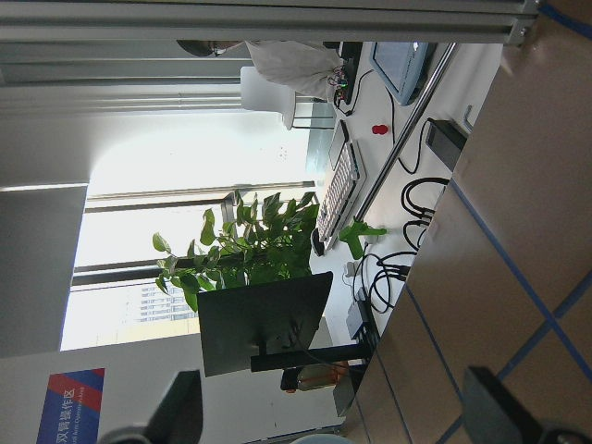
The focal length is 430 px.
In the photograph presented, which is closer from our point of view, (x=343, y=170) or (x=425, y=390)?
(x=425, y=390)

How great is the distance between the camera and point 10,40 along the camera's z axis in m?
0.35

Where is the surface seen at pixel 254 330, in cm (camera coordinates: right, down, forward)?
(-11.1, 28.0, 110.7)

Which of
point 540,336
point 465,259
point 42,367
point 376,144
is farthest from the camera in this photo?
point 42,367

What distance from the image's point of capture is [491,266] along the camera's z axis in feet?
1.79

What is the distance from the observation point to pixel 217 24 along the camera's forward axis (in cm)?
37.3

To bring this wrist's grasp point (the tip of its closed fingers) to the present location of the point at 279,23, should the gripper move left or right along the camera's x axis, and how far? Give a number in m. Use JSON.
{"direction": "left", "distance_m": 0.028}

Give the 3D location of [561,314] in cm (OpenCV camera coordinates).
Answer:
(27.3, 9.5, 44.4)

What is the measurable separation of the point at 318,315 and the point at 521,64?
80.3cm

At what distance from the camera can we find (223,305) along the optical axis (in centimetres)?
98.8

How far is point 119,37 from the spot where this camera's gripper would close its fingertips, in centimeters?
33.6

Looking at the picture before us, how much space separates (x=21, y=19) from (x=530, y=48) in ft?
1.56

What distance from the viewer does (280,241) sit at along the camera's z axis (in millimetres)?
3064

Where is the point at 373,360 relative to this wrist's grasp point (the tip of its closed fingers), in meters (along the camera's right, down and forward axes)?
(0.158, 0.254, 0.810)

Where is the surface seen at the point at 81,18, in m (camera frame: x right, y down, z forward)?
(-0.174, -0.165, 0.346)

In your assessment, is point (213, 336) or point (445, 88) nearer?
point (445, 88)

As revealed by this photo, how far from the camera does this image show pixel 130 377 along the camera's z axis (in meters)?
2.45

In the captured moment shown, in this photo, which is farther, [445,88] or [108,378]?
[108,378]

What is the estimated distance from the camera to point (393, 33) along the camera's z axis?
415 mm

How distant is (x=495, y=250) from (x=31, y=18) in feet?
1.76

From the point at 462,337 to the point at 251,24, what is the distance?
0.51 m

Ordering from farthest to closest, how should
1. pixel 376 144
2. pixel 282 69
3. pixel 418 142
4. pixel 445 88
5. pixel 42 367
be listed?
1. pixel 42 367
2. pixel 282 69
3. pixel 376 144
4. pixel 418 142
5. pixel 445 88

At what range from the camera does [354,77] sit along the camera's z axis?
3.735 feet

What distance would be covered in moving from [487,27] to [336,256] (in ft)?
3.44

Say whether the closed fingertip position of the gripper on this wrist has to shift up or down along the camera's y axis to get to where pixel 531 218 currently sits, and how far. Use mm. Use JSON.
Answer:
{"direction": "up", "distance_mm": 61}

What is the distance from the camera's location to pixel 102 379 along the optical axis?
242.3cm

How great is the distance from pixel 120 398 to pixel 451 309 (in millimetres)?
2264
